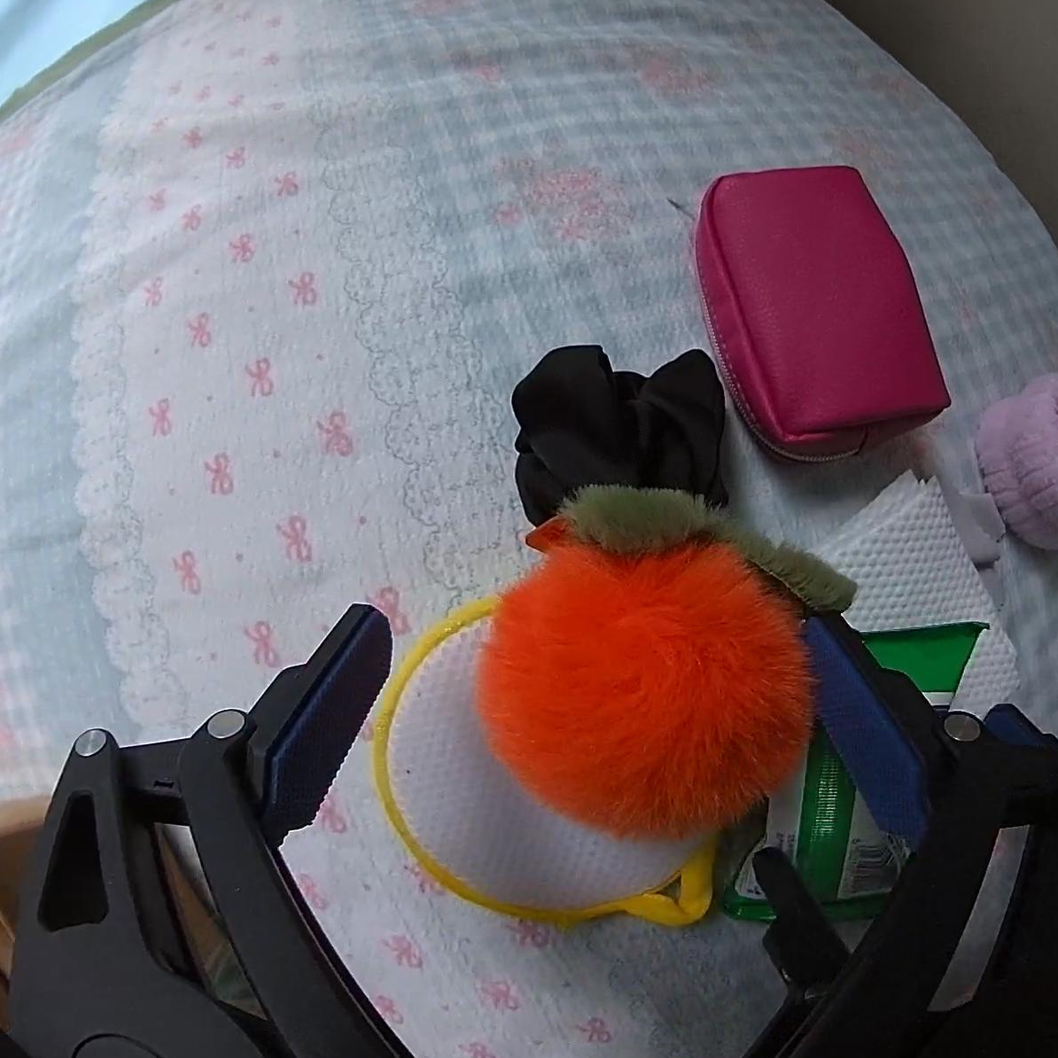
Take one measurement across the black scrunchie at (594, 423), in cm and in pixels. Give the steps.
Real span ≈ 5.8 cm
Edge pixels: (517, 437), (723, 427)
Span in the image = sqrt((723 - 517)^2 + (437 - 427)^2) = 206 px
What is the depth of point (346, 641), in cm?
9.2
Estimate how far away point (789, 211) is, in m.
0.161
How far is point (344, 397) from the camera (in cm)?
17.2
